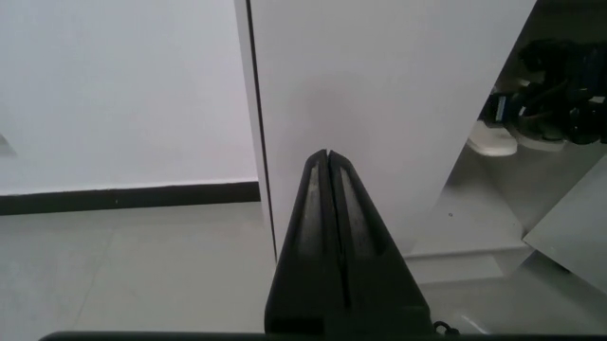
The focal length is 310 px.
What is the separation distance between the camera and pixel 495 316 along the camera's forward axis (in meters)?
0.600

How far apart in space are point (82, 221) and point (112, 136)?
25.1cm

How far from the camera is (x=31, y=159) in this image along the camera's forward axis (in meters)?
0.633

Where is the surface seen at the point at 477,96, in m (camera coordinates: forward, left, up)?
(0.304, -0.171, 0.076)

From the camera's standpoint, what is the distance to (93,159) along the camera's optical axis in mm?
642

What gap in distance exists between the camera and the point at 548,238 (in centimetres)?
52.4

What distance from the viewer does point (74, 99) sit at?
554 millimetres

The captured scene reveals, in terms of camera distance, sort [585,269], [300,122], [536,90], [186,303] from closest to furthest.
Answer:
[300,122] < [536,90] < [585,269] < [186,303]

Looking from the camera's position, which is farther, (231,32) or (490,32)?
(231,32)

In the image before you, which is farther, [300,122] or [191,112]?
[191,112]

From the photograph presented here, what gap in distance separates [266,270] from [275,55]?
49.1 centimetres

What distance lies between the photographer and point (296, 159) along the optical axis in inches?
13.36

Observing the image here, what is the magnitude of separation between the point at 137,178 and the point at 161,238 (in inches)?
5.60

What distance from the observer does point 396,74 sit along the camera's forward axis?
0.280 m

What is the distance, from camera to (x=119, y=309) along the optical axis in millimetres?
598

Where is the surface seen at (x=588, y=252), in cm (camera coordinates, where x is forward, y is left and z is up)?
(47.0, -43.4, -12.2)

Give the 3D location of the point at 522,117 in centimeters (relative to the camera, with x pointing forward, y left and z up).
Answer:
(38.6, -27.3, 6.9)

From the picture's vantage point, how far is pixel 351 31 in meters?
0.250

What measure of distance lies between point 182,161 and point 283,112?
436 millimetres

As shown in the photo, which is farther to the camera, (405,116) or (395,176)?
(395,176)

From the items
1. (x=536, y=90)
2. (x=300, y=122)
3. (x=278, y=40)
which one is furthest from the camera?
(x=536, y=90)

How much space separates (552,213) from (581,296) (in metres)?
0.266

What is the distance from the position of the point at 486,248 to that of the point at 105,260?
0.756m
